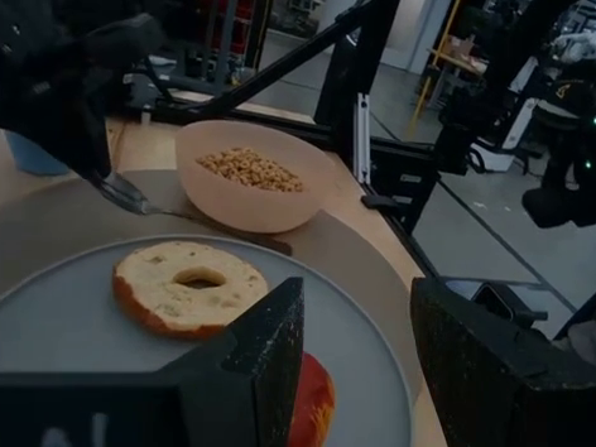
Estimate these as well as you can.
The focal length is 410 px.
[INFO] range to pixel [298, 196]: 40 cm
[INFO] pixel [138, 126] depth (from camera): 59 cm
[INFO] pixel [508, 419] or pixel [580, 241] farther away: pixel [580, 241]
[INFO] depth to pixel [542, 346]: 7 cm
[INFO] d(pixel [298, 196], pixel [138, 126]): 32 cm
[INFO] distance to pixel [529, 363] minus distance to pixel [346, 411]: -20 cm
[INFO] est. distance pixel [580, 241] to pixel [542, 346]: 397 cm
